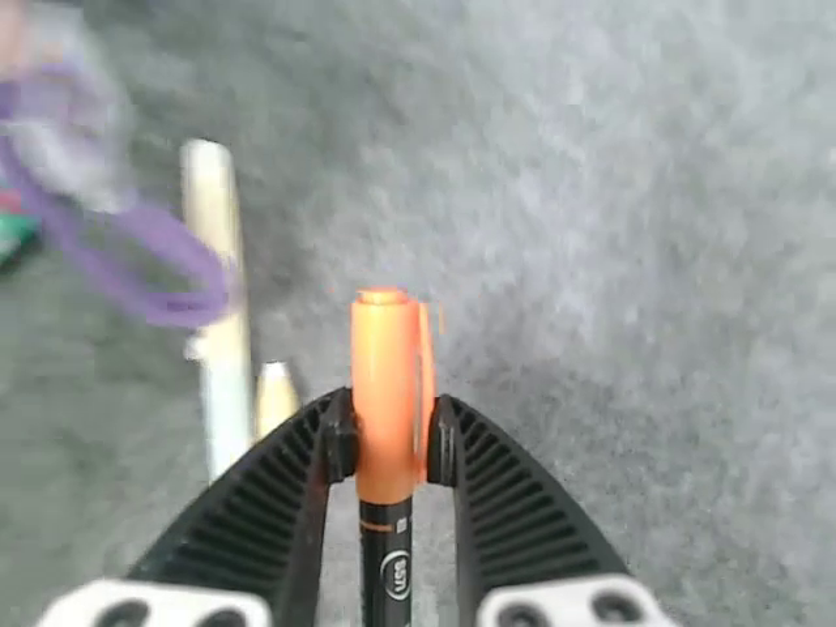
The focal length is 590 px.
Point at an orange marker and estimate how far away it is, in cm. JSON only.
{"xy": [389, 323], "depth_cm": 12.1}
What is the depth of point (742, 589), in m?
0.198
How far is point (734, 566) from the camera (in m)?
0.199
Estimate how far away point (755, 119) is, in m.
0.225
